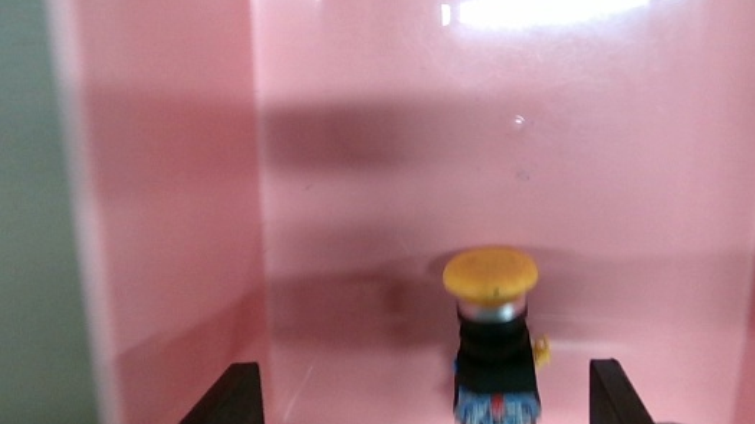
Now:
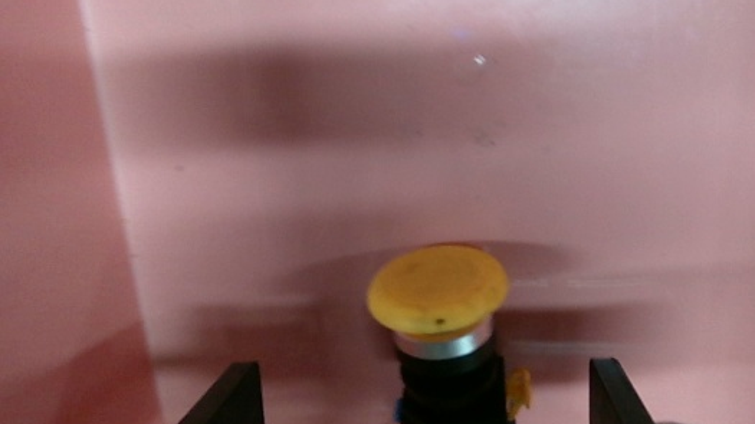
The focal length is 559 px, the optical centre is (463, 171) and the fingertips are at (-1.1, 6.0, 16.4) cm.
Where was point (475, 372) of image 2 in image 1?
[513, 334]
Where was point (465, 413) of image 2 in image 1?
[504, 363]
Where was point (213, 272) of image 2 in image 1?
[325, 261]
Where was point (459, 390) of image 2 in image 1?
[501, 346]
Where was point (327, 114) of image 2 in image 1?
[416, 154]
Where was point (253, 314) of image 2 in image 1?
[353, 290]
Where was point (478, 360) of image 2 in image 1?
[515, 325]
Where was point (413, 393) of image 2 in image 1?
[468, 346]
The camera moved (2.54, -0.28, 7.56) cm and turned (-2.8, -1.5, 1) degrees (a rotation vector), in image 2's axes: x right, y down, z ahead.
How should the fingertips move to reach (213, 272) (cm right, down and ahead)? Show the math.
Match in image 1: (325, 261)
Lens distortion: small
Corrected for the turn = (325, 261) rotated by (2.8, 1.5, -1) degrees = (343, 235)
Disparity in x = 343 - 213 = 130 px
Pixels from centre = 343 - 463 = -120 px
Depth = (focal length · move right - pixels from centre · move ahead) / disparity = (559 · 2.54 - (-120) · 7.56) / 130 = (1419.86 - (-907.2)) / 130 = 2327.06 / 130 = 17.9 cm
Right of the camera = (x - centre x) · depth / focal length = (213 - 463) · 17.9 / 559 = -8.0 cm
Down from the camera = (y - centre y) · depth / focal length = (272 - 171) · 17.9 / 559 = 3.2 cm
Offset = (right, down, depth) - fingertips = (-8.0, 3.2, 17.9) - (-1.1, 6.0, 16.4) = (-6.9, -2.8, 1.5) cm
Between the fingers? no
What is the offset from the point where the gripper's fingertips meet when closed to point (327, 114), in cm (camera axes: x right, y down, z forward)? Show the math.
Match in image 1: (416, 154)
Lens distortion: small
Corrected for the turn = (416, 154) rotated by (2.8, 1.5, -1) degrees = (430, 127)
Disparity in x = 430 - 327 = 103 px
Pixels from centre = 430 - 463 = -33 px
Depth = (focal length · move right - pixels from centre · move ahead) / disparity = (559 · 2.54 - (-33) · 7.56) / 103 = (1419.86 - (-249.48)) / 103 = 1669.34 / 103 = 16.2 cm
Right of the camera = (x - centre x) · depth / focal length = (327 - 463) · 16.2 / 559 = -3.9 cm
Down from the camera = (y - centre y) · depth / focal length = (114 - 171) · 16.2 / 559 = -1.7 cm
Offset = (right, down, depth) - fingertips = (-3.9, -1.7, 16.2) - (-1.1, 6.0, 16.4) = (-2.8, -7.7, -0.2) cm
Between the fingers? no
